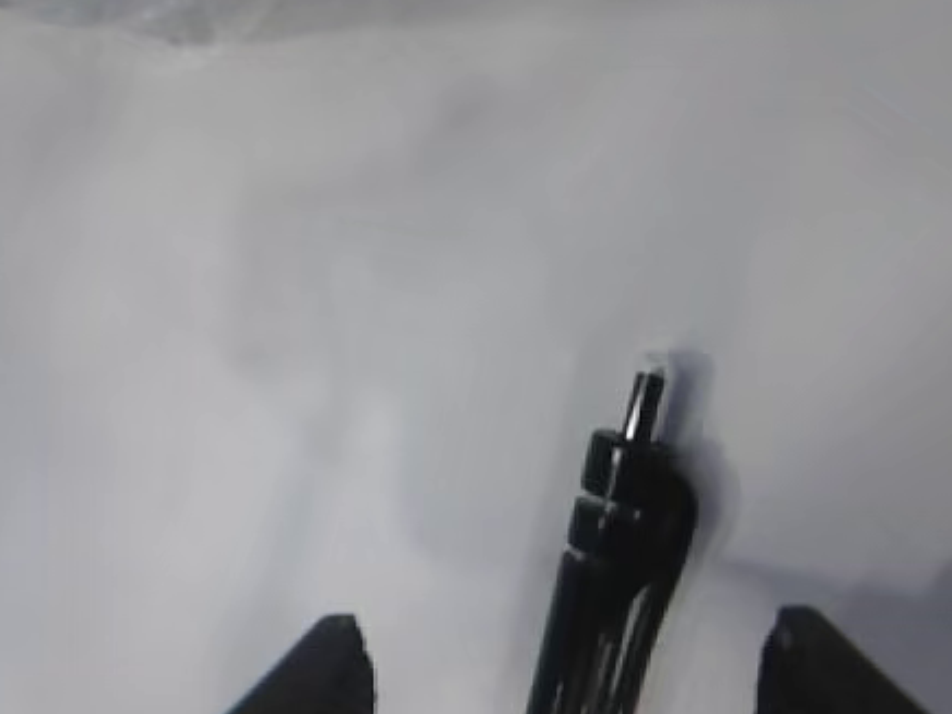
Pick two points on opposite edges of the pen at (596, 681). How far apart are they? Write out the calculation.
Physical size ~ 1.4 cm
Edge pixels: (539, 668), (638, 692)
Size in pixels = sqrt((638 - 539)**2 + (692 - 668)**2) = 102 px
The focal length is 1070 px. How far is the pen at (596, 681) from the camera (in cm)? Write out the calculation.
Distance = focal length * physical size / size in pixels = 1070 * 1.4 / 102 = 14.7 cm
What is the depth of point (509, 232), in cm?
14.6
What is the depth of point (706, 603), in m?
0.146
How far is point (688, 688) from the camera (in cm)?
14.8
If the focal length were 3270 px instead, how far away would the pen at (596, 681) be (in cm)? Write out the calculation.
Distance = focal length * physical size / size in pixels = 3270 * 1.4 / 102 = 44.9 cm
